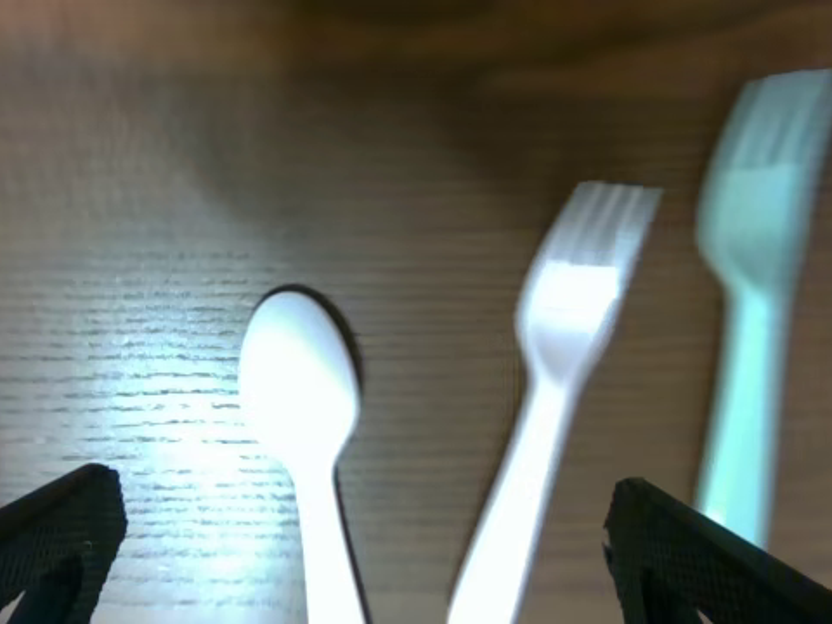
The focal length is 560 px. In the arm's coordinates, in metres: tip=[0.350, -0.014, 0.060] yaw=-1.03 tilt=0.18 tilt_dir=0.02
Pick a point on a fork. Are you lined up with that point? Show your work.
Fork: at (583, 266)
Spot straight below the gripper: (339, 365)
Error right in the picture ≈ 0.068 m
Error up in the picture ≈ 0.028 m
Picture right, in the arm's axes = (cos(yaw), sin(yaw)) = (cos(-1.03), sin(-1.03)) = (0.515, -0.857)
Picture up, in the arm's axes = (-sin(yaw), cos(yaw)) = (0.857, 0.515)
Move = error right * picture right + error up * picture up = 0.068 * (0.515, -0.857) + 0.028 * (0.857, 0.515) = (0.059, -0.044) m
New position = tip + move = (0.350, -0.014) + (0.059, -0.044) = (0.409, -0.058) m
Length of the move = sqrt(0.059^2 + (-0.044)^2) = 0.074 m
Lined up (within 0.02 m)? 0.074 >= 0.02, so no
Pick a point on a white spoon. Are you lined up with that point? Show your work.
White spoon: at (299, 382)
Spot straight below the gripper: (339, 365)
Error right in the picture ≈ -0.012 m
Error up in the picture ≈ -0.004 m
Picture right, in the arm's axes = (cos(yaw), sin(yaw)) = (cos(-1.03), sin(-1.03)) = (0.515, -0.857)
Picture up, in the arm's axes = (-sin(yaw), cos(yaw)) = (0.857, 0.515)
Move = error right * picture right + error up * picture up = -0.012 * (0.515, -0.857) + (-0.004) * (0.857, 0.515) = (-0.010, 0.008) m
New position = tip + move = (0.350, -0.014) + (-0.010, 0.008) = (0.340, -0.006) m
Length of the move = sqrt((-0.010)^2 + 0.008^2) = 0.013 m
Lined up (within 0.02 m)? 0.013 < 0.02, so yes
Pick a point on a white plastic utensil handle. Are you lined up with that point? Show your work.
White plastic utensil handle: at (487, 597)
Spot straight below the gripper: (339, 365)
Error right in the picture ≈ 0.050 m
Error up in the picture ≈ -0.088 m
Picture right, in the arm's axes = (cos(yaw), sin(yaw)) = (cos(-1.03), sin(-1.03)) = (0.515, -0.857)
Picture up, in the arm's axes = (-sin(yaw), cos(yaw)) = (0.857, 0.515)
Move = error right * picture right + error up * picture up = 0.050 * (0.515, -0.857) + (-0.088) * (0.857, 0.515) = (-0.050, -0.088) m
New position = tip + move = (0.350, -0.014) + (-0.050, -0.088) = (0.300, -0.102) m
Length of the move = sqrt((-0.050)^2 + (-0.088)^2) = 0.101 m
Lined up (within 0.02 m)? 0.101 >= 0.02, so no
